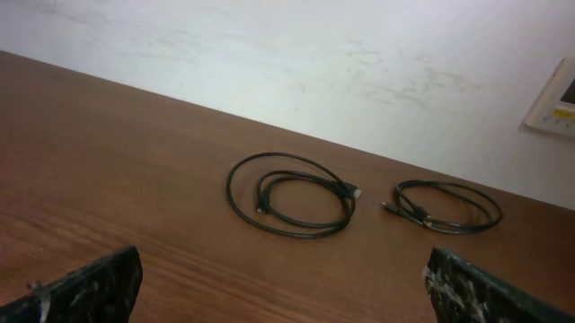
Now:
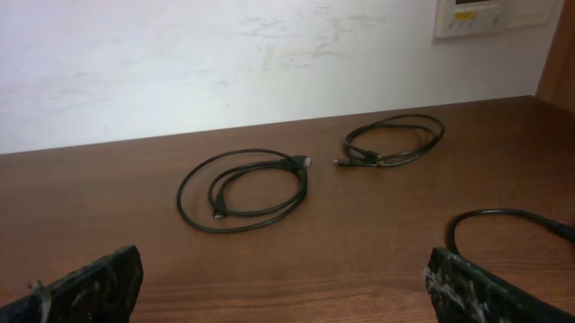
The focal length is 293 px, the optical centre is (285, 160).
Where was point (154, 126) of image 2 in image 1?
[223, 101]
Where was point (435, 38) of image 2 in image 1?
[523, 124]
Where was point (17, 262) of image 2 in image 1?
[76, 176]
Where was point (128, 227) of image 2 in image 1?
[176, 186]
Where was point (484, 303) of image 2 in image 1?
on the gripper
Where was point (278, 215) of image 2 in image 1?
[317, 234]
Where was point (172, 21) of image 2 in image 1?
[282, 15]
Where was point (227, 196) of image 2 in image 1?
[273, 195]
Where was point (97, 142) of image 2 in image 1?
[168, 95]
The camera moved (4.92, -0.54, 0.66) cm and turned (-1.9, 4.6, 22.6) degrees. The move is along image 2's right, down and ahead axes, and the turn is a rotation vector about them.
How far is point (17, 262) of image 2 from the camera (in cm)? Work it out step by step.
Same point in image 1: (76, 176)
Lens distortion: small
Without the rotation = (76, 176) rotated by (1.9, -4.6, -22.6) degrees = (62, 255)
Shift in x = 62 − 17 = 45 px
Pixels from centre = 62 − 285 = -223 px
Depth = (focal length × move right − pixels from centre × move ahead) ÷ shift = (293 × 4.92 − (-223) × 0.66) ÷ 45 = (1441.56 − (-147.18)) ÷ 45 = 1588.74 ÷ 45 = 35.3 cm
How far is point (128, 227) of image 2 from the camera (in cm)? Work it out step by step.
Same point in image 1: (176, 186)
Lens distortion: small
Without the rotation = (176, 186) rotated by (1.9, -4.6, -22.6) degrees = (167, 223)
Shift in x = 167 − 128 = 39 px
Pixels from centre = 167 − 285 = -118 px
Depth = (focal length × move right − pixels from centre × move ahead) ÷ shift = (293 × 4.92 − (-118) × 0.66) ÷ 39 = (1441.56 − (-77.88)) ÷ 39 = 1519.44 ÷ 39 = 39.0 cm
